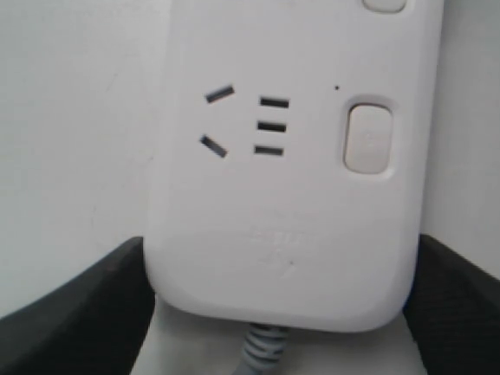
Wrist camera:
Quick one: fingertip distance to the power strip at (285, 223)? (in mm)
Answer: 24 mm
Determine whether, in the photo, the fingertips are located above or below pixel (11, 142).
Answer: below
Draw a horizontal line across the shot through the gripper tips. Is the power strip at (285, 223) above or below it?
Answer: above
